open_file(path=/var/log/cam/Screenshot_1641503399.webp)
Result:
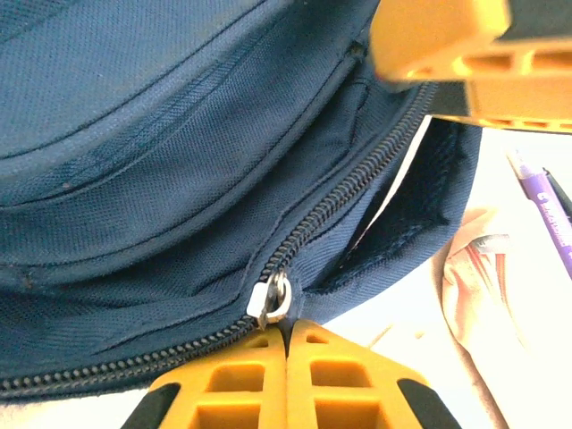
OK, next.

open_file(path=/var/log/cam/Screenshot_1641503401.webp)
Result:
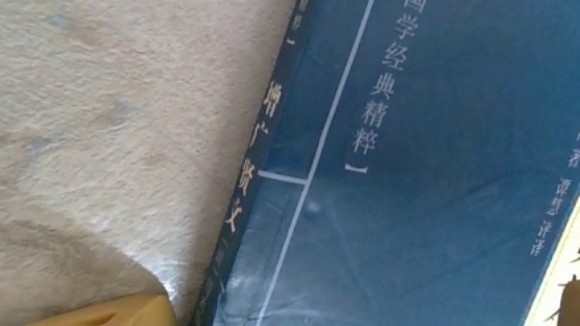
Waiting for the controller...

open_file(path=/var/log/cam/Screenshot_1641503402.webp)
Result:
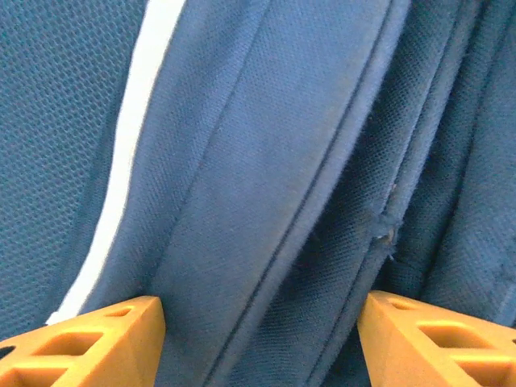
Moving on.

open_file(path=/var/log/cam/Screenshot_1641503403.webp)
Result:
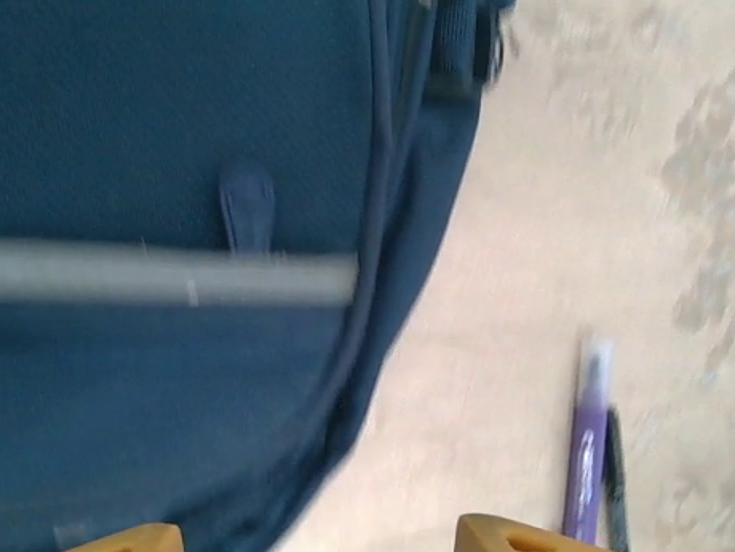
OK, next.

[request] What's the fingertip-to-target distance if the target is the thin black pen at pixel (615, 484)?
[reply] 12.3 inches.
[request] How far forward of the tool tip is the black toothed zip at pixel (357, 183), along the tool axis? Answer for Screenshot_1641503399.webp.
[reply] 0.6 inches.
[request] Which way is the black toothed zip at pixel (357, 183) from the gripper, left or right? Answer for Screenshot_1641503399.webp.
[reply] Right.
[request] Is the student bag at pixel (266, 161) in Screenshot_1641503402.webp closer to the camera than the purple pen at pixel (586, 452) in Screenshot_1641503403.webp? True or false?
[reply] True.
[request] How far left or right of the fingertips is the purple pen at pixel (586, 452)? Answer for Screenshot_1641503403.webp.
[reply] 5.7 inches right.
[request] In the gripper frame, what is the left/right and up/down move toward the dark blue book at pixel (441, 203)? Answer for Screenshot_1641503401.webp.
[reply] 0.6 inches right, 0.5 inches up.
